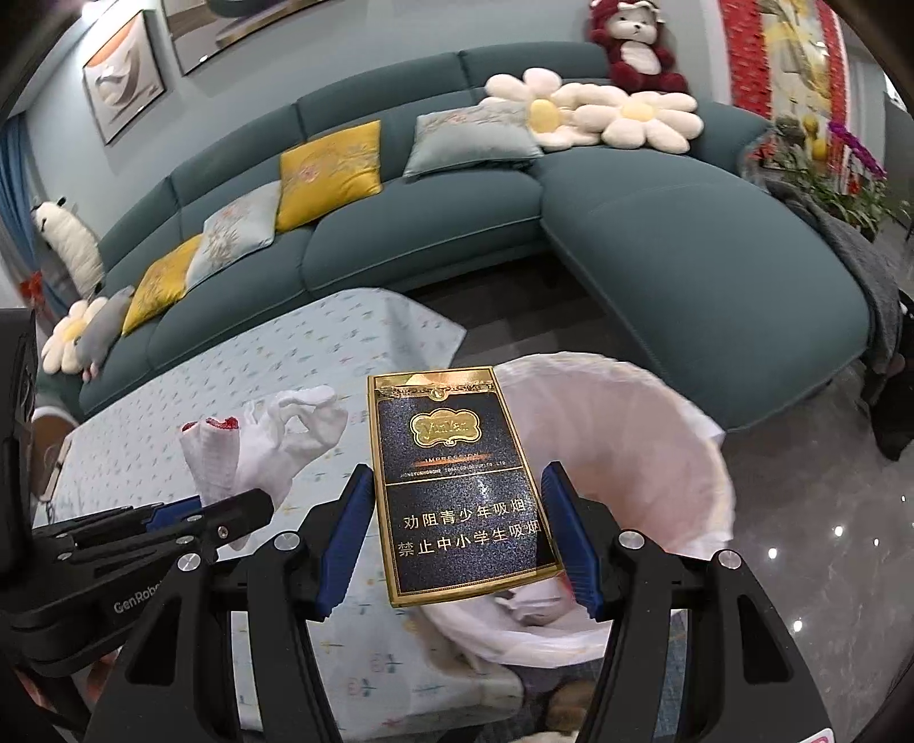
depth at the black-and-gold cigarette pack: 10.7 centimetres.
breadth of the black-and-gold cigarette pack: 5.3 centimetres.
